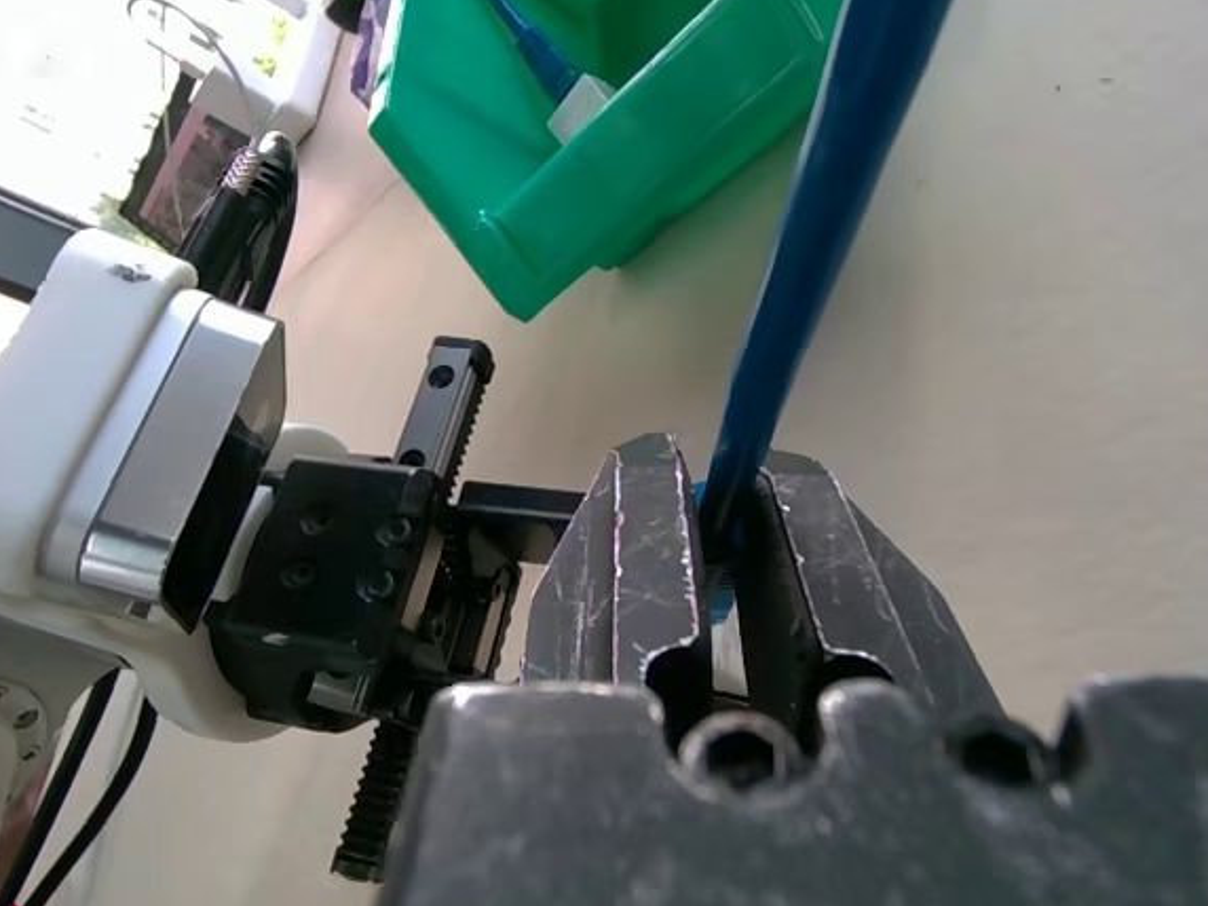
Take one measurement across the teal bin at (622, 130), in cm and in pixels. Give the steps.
Real size ~ 11.2 cm
Edges: (370, 130), (786, 130)
Apparent size = 786 - 370 = 416 px
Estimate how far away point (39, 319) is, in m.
0.101
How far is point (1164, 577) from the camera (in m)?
0.114
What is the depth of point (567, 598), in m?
0.069
